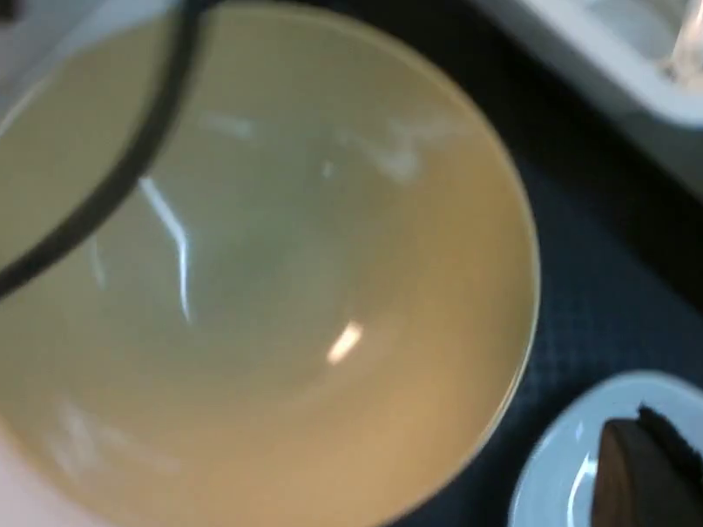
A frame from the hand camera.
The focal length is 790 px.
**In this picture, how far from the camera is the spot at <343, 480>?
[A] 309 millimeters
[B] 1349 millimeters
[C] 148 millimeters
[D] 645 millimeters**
A

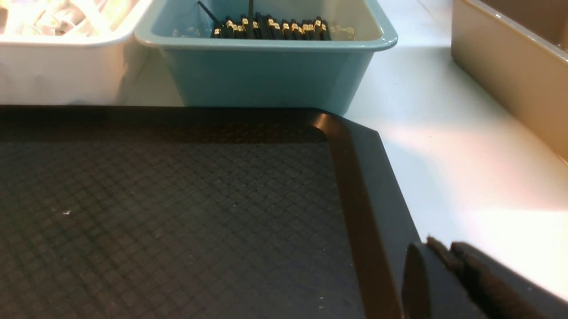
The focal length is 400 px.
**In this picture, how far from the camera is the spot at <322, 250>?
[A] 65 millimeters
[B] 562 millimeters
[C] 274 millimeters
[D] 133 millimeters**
C

